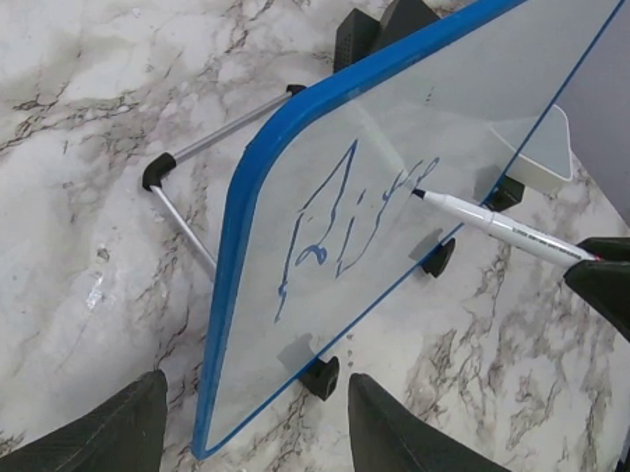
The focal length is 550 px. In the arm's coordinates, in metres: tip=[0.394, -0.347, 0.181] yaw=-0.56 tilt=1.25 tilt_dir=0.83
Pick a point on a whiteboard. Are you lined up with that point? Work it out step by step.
Whiteboard: at (389, 157)
Spot straight below the gripper: (122, 442)
Error right in the picture ≈ 0.035 m
Error up in the picture ≈ 0.073 m
Picture right, in the arm's axes = (cos(yaw), sin(yaw)) = (cos(-0.56), sin(-0.56)) = (0.847, -0.531)
Picture up, in the arm's axes = (-sin(yaw), cos(yaw)) = (0.531, 0.847)
Move = error right × picture right + error up × picture up = 0.035 × (0.847, -0.531) + 0.073 × (0.531, 0.847) = (0.068, 0.043) m
Goal = tip + move = (0.394, -0.347) + (0.068, 0.043) = (0.462, -0.304) m
Length of the move = √(0.068² + 0.043²) = 0.080 m
Lined up (within 0.02 m)? 0.080 ≥ 0.02, so no
